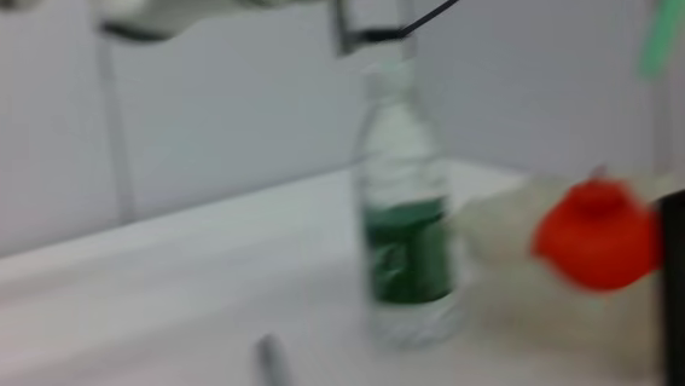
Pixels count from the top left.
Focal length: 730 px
Operator: Judging by the image, how wide do you think the bottle at (401, 183) is? A rough figure will do.
Robot: 6 centimetres.
Operator: the depth at the bottle at (401, 183)? A rough figure will do.
Robot: 46 centimetres.
Operator: real length of the bottle at (401, 183)? A rough figure will do.
Robot: 18 centimetres.
